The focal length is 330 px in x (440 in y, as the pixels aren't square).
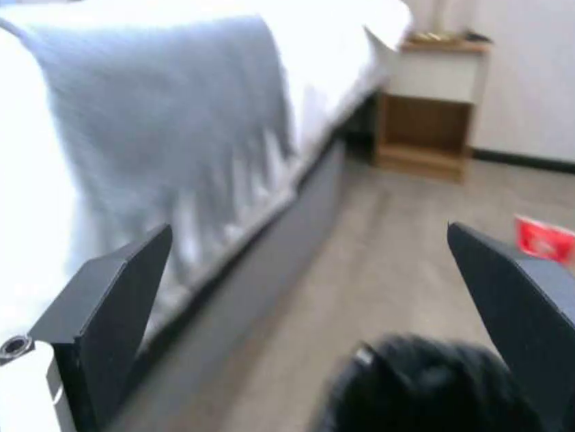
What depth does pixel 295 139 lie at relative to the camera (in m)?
0.672

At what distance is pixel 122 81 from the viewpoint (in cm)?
33.5

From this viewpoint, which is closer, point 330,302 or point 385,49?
point 330,302

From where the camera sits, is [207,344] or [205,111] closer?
[205,111]

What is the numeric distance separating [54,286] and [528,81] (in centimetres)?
190.7

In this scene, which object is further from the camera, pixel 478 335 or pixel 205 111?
pixel 478 335

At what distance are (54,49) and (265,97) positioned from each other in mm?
329

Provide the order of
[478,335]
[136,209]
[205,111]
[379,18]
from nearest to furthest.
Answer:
[136,209], [205,111], [478,335], [379,18]

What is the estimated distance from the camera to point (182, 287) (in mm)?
386

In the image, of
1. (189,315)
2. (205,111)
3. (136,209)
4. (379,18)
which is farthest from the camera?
(379,18)

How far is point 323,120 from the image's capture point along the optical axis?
82.6cm

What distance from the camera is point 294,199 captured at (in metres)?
0.905

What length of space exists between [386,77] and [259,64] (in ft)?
3.612

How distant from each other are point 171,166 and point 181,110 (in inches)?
2.21

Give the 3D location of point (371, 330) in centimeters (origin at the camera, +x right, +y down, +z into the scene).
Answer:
(20.8, 21.5, 83.0)

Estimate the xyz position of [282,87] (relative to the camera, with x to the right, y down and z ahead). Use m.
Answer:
(-0.010, -0.178, 0.617)

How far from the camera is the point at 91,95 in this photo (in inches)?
12.14

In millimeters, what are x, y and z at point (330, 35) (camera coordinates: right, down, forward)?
(115, -362, 901)

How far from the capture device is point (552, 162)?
1.617m

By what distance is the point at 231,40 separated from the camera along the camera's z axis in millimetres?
505

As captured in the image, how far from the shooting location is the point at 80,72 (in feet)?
1.000

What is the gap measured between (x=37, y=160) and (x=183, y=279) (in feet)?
0.550

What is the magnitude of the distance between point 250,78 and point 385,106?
1163mm
